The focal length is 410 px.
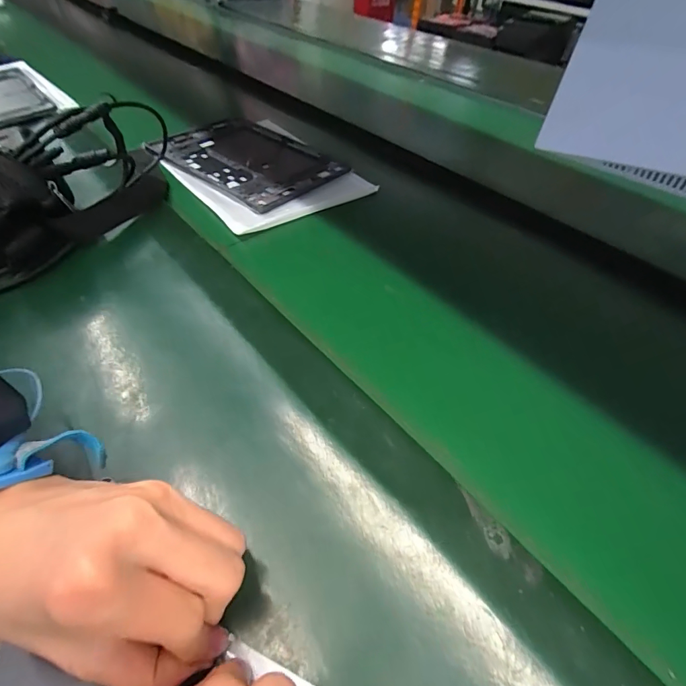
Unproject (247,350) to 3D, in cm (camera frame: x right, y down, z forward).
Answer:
(-7.7, 0.6, 33.3)

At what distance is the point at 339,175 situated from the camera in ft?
1.798

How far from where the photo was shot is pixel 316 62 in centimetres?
99.4

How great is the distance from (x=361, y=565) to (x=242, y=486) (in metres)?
0.091

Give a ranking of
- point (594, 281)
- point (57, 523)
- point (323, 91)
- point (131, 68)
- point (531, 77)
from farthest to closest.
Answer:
point (131, 68) > point (323, 91) > point (531, 77) > point (594, 281) > point (57, 523)

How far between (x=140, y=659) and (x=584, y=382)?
0.502 meters

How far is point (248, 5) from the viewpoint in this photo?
4.812 feet

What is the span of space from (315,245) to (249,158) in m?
0.210

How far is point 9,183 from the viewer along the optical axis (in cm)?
35.2

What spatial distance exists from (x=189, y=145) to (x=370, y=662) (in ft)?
2.055

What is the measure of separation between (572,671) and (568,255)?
0.392m

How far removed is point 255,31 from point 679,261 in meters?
1.227

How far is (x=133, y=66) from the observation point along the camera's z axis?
1119 millimetres

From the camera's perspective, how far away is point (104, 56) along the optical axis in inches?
43.81

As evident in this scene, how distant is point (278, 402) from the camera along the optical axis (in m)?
0.303

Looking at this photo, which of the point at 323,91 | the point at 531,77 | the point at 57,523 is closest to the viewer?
the point at 57,523

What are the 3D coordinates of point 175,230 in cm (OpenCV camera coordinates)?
(-18.1, -12.2, 44.4)

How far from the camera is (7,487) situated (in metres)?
0.199

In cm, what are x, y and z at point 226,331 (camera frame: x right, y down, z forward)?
(-9.9, -0.9, 34.8)

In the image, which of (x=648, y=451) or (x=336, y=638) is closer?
(x=336, y=638)

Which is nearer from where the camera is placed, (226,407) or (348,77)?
(226,407)

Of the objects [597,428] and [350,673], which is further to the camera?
[597,428]

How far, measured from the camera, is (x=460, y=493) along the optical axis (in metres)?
0.260
